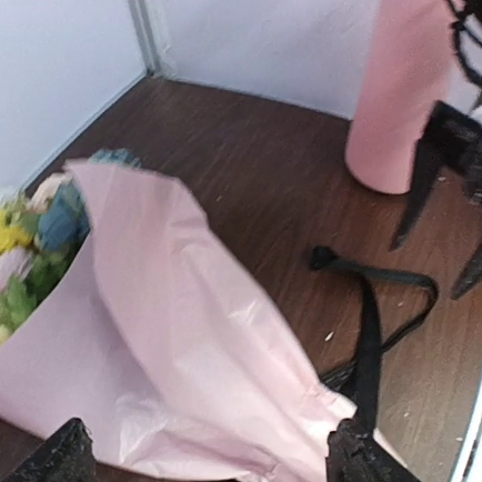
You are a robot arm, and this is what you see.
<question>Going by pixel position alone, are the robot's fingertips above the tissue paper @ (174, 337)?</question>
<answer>No</answer>
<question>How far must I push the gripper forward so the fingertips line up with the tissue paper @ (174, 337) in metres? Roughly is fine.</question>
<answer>0.16 meters</answer>
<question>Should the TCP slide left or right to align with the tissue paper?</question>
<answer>Left</answer>
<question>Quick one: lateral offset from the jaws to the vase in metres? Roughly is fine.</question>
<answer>0.20 meters to the right</answer>
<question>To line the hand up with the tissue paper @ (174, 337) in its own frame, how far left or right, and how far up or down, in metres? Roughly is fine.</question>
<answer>0.03 meters to the left, then 0.09 meters down</answer>
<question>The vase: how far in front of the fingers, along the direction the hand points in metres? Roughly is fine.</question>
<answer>0.32 meters</answer>
